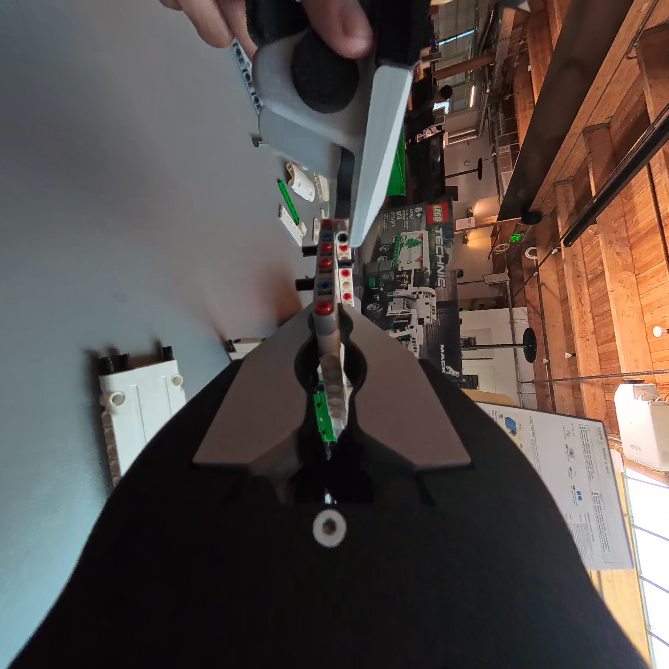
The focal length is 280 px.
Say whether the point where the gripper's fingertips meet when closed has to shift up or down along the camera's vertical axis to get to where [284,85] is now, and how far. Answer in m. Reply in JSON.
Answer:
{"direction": "up", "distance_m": 0.080}

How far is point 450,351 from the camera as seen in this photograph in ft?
1.720

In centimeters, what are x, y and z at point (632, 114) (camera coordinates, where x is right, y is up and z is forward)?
(395.7, 291.6, 372.6)

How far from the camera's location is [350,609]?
41 mm

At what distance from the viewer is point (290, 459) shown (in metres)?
0.069

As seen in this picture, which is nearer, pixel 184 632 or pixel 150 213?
pixel 184 632

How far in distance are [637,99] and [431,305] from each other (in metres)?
5.668

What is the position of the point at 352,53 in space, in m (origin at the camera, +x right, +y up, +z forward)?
(0.007, 0.102, 0.102)

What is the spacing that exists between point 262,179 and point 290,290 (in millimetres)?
111

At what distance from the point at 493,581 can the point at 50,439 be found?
0.519ft

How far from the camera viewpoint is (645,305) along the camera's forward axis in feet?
12.067

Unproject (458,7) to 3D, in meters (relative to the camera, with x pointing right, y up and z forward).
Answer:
(2.174, 5.762, 4.940)

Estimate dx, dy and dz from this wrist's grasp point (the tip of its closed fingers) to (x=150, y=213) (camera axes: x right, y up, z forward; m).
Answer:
(-0.105, 0.055, 0.009)

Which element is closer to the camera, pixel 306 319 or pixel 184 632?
pixel 184 632

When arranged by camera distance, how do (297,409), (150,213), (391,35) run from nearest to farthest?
(297,409) → (391,35) → (150,213)

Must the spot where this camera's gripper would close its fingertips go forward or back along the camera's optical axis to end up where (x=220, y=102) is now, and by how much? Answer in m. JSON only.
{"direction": "forward", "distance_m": 0.068}

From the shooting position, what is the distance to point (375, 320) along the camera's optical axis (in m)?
0.579

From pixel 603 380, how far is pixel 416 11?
6029mm

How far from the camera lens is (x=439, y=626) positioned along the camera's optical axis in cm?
3.9

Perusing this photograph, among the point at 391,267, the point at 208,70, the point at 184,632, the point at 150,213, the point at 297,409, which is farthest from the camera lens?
the point at 391,267

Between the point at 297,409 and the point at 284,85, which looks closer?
the point at 297,409

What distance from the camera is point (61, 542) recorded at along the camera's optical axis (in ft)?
0.382

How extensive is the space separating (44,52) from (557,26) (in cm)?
674.8

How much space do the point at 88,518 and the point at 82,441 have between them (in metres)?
0.035

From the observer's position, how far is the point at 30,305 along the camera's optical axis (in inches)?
4.38

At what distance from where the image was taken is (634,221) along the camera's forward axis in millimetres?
3803

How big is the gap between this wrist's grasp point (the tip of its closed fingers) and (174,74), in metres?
0.186
